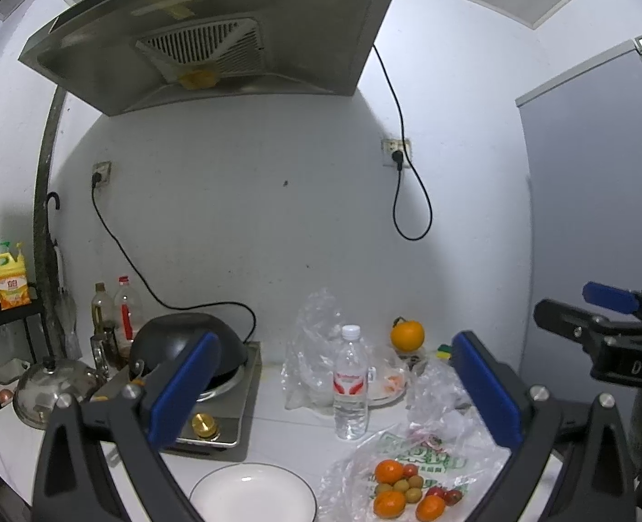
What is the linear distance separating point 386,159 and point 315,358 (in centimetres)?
59.8

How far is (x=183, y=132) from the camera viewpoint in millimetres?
743

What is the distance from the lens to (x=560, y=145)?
1.536ft

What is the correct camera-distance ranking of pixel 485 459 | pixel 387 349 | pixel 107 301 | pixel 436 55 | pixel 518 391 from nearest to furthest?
pixel 518 391 < pixel 485 459 < pixel 387 349 < pixel 107 301 < pixel 436 55

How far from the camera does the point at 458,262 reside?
82.4 centimetres

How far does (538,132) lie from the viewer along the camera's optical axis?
0.535 m

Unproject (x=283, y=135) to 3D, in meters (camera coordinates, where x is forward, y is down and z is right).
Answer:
(0.766, -0.371, -0.114)

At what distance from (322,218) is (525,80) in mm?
1138

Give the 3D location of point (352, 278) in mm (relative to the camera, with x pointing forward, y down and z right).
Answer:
(805, 49, 91)

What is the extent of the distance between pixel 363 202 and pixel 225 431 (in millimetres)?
673

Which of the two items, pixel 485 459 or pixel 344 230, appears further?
pixel 344 230

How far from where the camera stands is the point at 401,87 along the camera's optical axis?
776 mm

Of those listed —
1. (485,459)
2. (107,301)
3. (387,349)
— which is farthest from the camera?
(107,301)

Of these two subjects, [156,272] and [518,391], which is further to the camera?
[156,272]

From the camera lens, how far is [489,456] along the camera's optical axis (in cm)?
32.6

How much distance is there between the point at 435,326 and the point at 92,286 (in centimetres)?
118.7

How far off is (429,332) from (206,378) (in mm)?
851

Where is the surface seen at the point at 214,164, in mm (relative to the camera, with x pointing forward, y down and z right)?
(758, -285, -321)

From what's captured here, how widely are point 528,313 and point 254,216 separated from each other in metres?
1.053

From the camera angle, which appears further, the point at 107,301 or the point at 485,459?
the point at 107,301

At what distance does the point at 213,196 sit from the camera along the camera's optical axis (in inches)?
30.09

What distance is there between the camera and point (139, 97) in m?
0.683

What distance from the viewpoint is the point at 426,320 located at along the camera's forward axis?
0.829 meters
